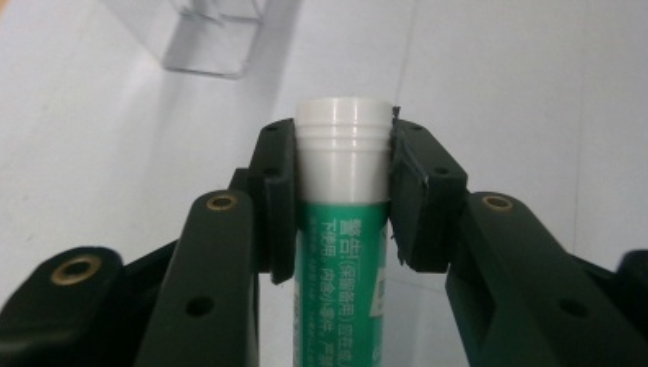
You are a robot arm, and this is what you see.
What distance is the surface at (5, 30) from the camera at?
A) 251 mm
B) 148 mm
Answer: A)
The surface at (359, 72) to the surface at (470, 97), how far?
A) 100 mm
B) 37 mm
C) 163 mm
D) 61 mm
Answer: D)
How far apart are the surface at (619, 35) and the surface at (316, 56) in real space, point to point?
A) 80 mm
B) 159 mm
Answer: B)
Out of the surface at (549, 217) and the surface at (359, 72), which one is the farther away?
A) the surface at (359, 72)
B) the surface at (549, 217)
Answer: A)
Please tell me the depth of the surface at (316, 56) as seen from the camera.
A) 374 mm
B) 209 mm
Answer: B)
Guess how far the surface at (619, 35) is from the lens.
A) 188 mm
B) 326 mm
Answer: A)
